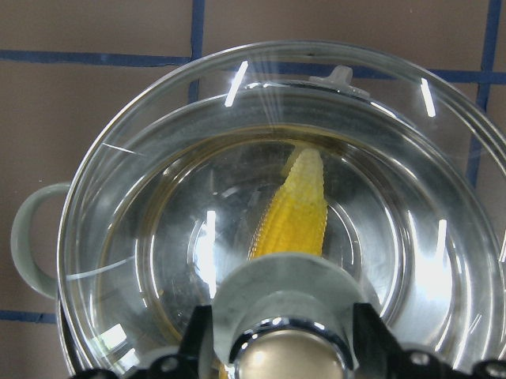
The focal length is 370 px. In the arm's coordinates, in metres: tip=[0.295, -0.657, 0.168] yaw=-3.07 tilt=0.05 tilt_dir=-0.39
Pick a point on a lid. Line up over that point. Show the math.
Lid: pixel (175, 185)
Going straight down, the gripper lands at: (282, 324)
Gap right in the picture ~ -0.070 m
Gap up in the picture ~ 0.055 m
Picture right, in the arm's axes = (cos(yaw), sin(yaw)) = (cos(-3.07), sin(-3.07)) = (-0.997, -0.072)
Picture up, in the arm's axes = (-sin(yaw), cos(yaw)) = (0.072, -0.997)
Move = gap right * picture right + gap up * picture up = -0.070 * (-0.997, -0.072) + 0.055 * (0.072, -0.997) = (0.074, -0.050) m
Target = tip + move = (0.295, -0.657) + (0.074, -0.050) = (0.369, -0.707) m
Length of the move = sqrt(0.074**2 + (-0.050)**2) = 0.089 m
Already lined up (within 0.02 m)? 0.089 >= 0.02, so no
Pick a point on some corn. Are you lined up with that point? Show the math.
Corn: pixel (292, 225)
Going straight down, the gripper lands at: (282, 324)
Gap right in the picture ~ 0.009 m
Gap up in the picture ~ 0.029 m
Picture right, in the arm's axes = (cos(yaw), sin(yaw)) = (cos(-3.07), sin(-3.07)) = (-0.997, -0.072)
Picture up, in the arm's axes = (-sin(yaw), cos(yaw)) = (0.072, -0.997)
Move = gap right * picture right + gap up * picture up = 0.009 * (-0.997, -0.072) + 0.029 * (0.072, -0.997) = (-0.007, -0.030) m
Target = tip + move = (0.295, -0.657) + (-0.007, -0.030) = (0.288, -0.687) m
Length of the move = sqrt((-0.007)**2 + (-0.030)**2) = 0.031 m
Lined up (within 0.02 m)? 0.031 >= 0.02, so no
